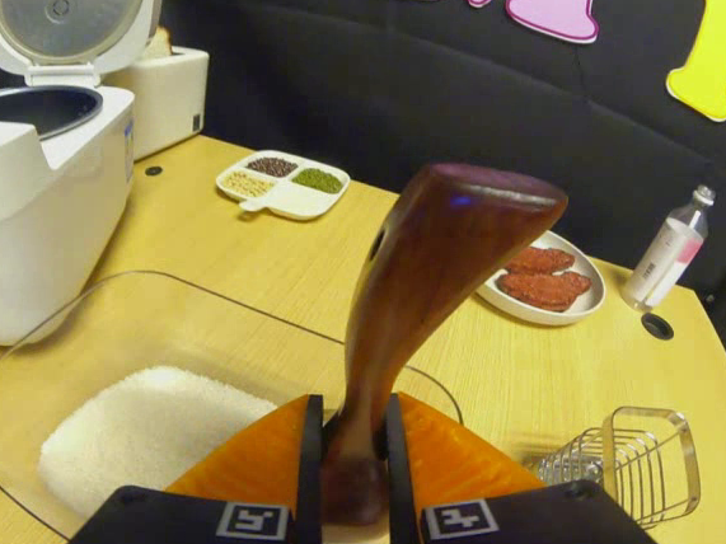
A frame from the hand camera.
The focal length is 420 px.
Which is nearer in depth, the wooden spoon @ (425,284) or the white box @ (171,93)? wooden spoon
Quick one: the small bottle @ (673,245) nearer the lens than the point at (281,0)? yes
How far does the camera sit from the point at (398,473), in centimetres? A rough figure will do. 9
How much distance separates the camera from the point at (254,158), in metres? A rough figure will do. 0.58
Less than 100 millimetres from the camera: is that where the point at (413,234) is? yes
